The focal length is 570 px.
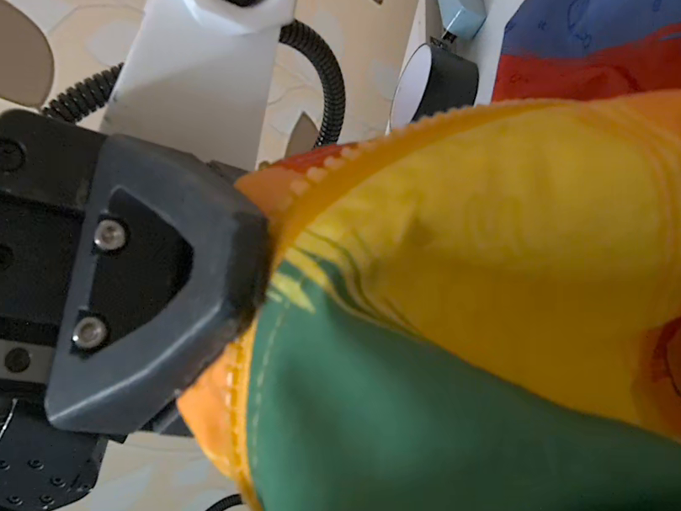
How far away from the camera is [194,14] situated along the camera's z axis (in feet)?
0.517

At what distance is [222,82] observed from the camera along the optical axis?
0.166 m

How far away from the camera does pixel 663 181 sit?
0.092m

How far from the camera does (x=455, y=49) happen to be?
0.582 meters

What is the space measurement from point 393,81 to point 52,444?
69.7 cm

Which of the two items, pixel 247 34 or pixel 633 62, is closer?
pixel 247 34

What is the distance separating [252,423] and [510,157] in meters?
0.054

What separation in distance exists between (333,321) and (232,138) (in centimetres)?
10.6

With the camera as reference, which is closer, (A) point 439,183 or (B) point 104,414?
(A) point 439,183

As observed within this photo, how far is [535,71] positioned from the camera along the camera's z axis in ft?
1.040

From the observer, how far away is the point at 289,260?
0.082 m

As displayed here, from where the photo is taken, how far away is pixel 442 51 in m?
0.518

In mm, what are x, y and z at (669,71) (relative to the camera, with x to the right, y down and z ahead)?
(148, -78, 254)

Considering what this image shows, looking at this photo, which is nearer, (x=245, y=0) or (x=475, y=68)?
(x=245, y=0)

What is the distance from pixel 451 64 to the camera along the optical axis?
514mm

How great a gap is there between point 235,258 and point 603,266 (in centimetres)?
5.8

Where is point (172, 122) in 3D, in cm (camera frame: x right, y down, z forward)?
(-4.9, -3.7, 16.4)

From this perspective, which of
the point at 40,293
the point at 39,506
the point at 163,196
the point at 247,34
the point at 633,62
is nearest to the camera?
the point at 163,196

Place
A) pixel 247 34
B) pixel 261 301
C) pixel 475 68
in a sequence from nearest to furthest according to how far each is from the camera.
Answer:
pixel 261 301 → pixel 247 34 → pixel 475 68

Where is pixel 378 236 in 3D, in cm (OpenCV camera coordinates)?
(0.6, -0.3, 8.2)

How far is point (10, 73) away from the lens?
671mm
